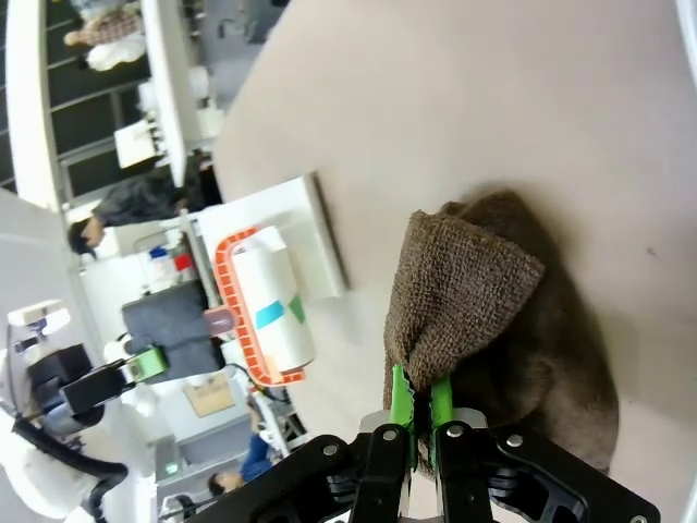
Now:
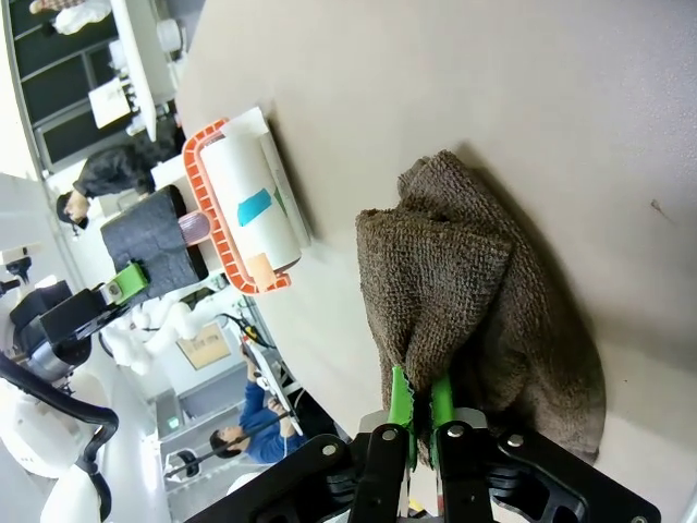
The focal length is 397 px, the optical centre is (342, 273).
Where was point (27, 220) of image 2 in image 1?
[44, 250]
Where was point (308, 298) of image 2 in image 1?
[334, 345]
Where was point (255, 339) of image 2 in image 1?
[263, 391]
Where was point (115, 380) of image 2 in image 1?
[117, 419]
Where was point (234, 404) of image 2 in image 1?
[235, 456]
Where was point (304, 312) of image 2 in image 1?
[327, 359]
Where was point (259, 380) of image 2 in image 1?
[263, 433]
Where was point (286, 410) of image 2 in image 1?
hidden
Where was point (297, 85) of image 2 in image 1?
[347, 143]
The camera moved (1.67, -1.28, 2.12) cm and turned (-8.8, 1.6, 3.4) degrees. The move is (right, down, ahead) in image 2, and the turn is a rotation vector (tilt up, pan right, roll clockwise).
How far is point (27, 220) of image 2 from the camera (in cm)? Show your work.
In image 1: (44, 250)
Lens distortion: too large to triangulate
Depth ≈ 341.3 cm
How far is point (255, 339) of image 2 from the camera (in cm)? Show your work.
In image 1: (263, 391)
Lens distortion: small
Corrected for the turn = (263, 391) rotated by (8.8, -1.6, -3.4) degrees = (259, 332)
Disparity in y = 332 - 339 = -7 px, too small to triangulate
Depth ≈ 218.5 cm
